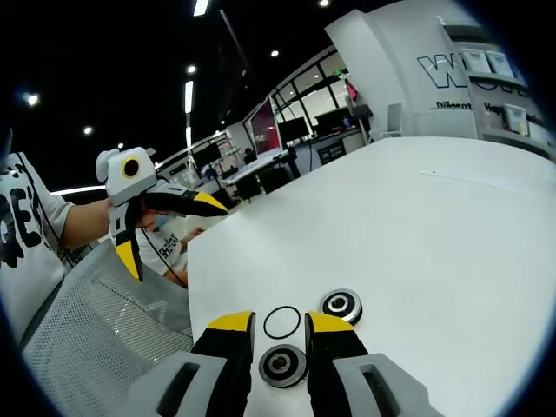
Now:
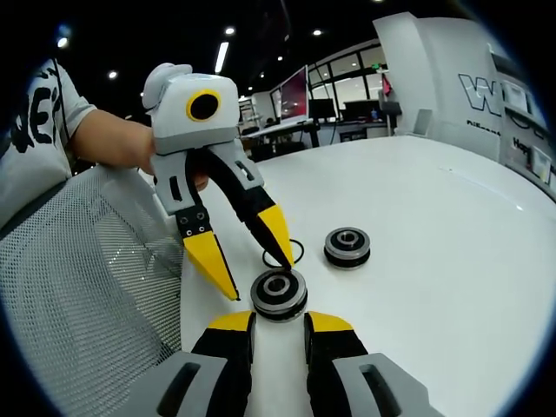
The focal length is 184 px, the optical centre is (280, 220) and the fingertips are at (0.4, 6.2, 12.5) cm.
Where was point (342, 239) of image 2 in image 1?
[333, 306]
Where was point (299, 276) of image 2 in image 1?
[298, 353]
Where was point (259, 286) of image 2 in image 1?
[264, 364]
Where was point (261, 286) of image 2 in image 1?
[266, 364]
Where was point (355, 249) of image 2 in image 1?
[348, 312]
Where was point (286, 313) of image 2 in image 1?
[291, 384]
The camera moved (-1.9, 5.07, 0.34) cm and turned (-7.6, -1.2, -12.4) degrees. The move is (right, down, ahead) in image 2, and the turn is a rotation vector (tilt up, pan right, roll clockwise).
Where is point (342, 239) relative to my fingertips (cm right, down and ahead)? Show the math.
In image 1: (333, 306)
Lens distortion: too large to triangulate
Estimated depth ≈ 16.3 cm
Right of the camera ≈ 5.8 cm
Down from the camera ≈ 1.7 cm
From the fingertips = (right, down, depth) - fingertips = (5.8, 1.7, 16.3) - (0.4, 6.2, 12.5) = (5.4, -4.5, 3.8) cm
Between the fingers? no
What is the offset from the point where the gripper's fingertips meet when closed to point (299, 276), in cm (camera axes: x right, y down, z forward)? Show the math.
In image 1: (298, 353)
Lens distortion: too large to triangulate
Estimated depth ≈ 13.4 cm
Right of the camera ≈ 1.5 cm
Down from the camera ≈ 4.2 cm
From the fingertips = (right, down, depth) - fingertips = (1.5, 4.2, 13.4) - (0.4, 6.2, 12.5) = (1.1, -2.0, 0.9) cm
Between the fingers? no
